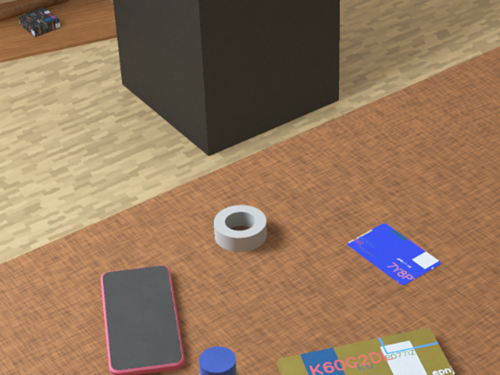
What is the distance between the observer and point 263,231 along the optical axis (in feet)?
4.443

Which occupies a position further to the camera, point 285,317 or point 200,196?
point 200,196

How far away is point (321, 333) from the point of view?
1250 mm

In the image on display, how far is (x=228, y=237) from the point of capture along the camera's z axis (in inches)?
52.86

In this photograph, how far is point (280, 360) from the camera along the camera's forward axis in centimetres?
121.0

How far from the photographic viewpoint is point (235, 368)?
1056 mm

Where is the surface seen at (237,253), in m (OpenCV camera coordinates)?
(-0.013, 0.068, 1.350)

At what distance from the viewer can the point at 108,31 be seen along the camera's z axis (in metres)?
3.314

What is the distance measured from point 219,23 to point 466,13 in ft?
2.936

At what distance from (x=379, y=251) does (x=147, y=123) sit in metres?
1.700

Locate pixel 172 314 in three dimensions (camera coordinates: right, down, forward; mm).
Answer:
(-75, 123, 1266)

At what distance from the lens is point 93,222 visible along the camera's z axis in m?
2.703

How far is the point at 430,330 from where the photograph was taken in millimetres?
1236

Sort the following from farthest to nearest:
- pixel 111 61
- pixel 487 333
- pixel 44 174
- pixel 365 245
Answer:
1. pixel 111 61
2. pixel 44 174
3. pixel 365 245
4. pixel 487 333

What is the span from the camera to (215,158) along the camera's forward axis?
9.418 ft

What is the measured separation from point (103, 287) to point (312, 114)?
173.9cm

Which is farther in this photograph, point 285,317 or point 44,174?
point 44,174

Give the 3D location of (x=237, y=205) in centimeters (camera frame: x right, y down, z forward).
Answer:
(-1.3, 1.9, 138.3)

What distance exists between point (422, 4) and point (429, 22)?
0.308 ft

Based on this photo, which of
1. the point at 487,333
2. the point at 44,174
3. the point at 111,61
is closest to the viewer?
the point at 487,333

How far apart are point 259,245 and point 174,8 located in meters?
1.458

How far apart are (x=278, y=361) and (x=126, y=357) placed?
0.142m

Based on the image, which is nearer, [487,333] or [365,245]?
[487,333]
